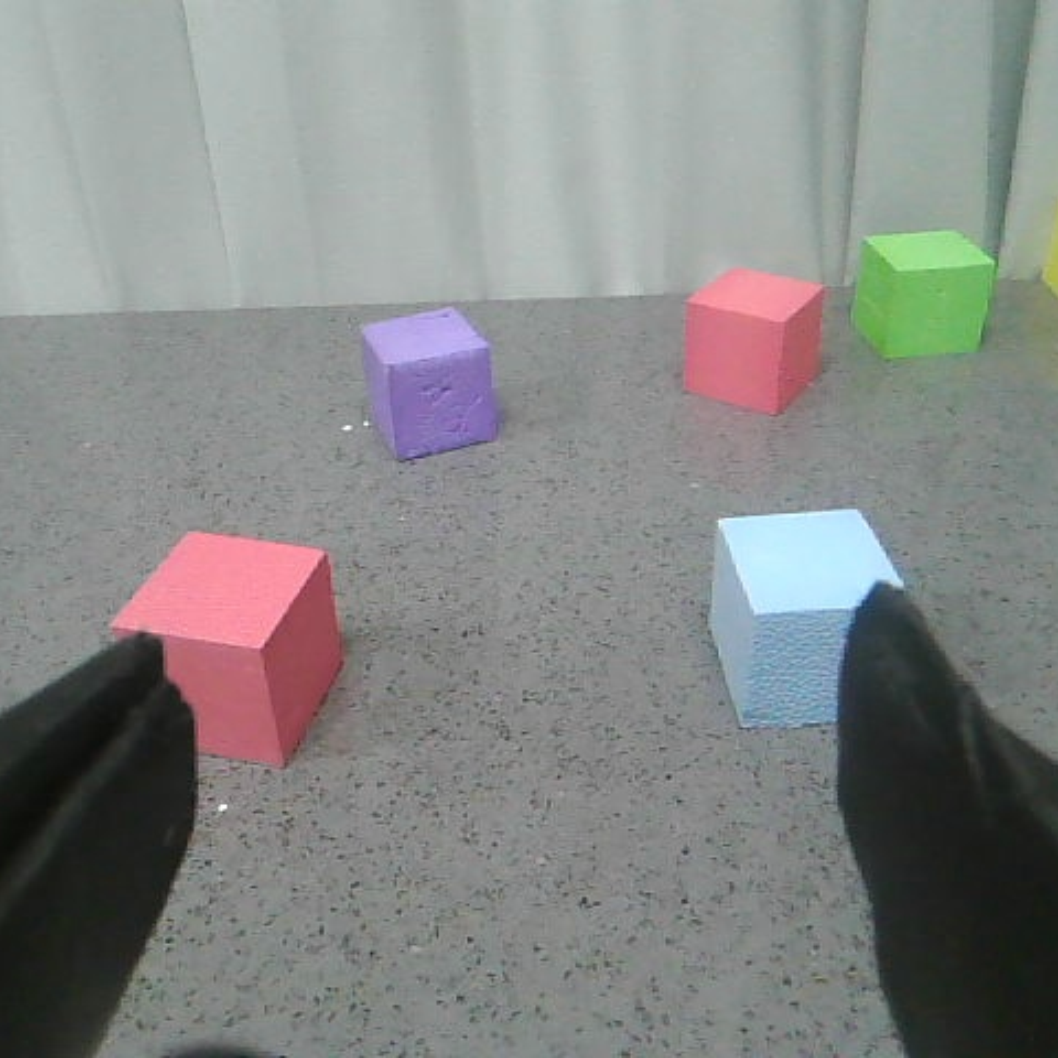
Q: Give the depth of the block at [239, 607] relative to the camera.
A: About 16 in from the camera.
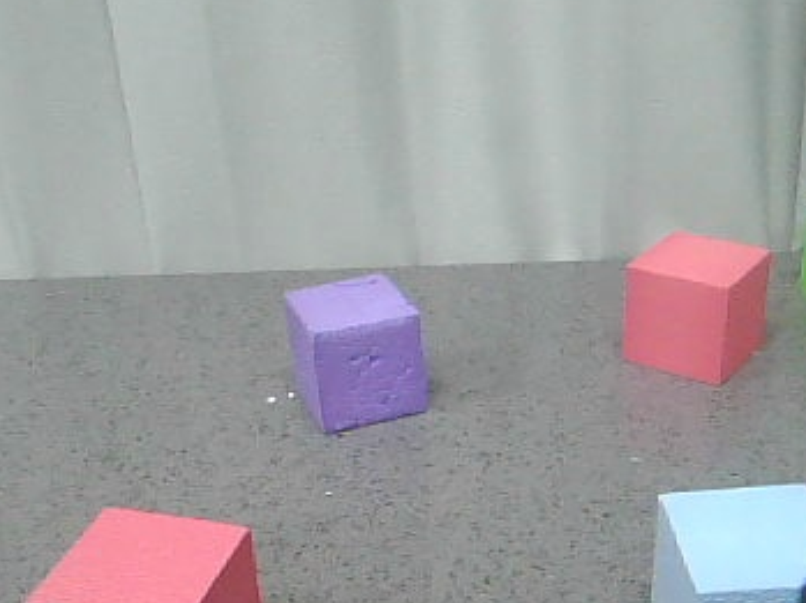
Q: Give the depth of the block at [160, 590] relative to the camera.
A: About 16 in from the camera.
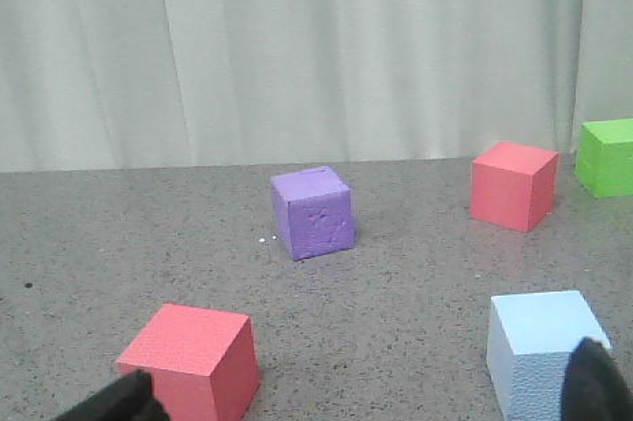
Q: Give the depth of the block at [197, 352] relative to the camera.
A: About 16 in from the camera.
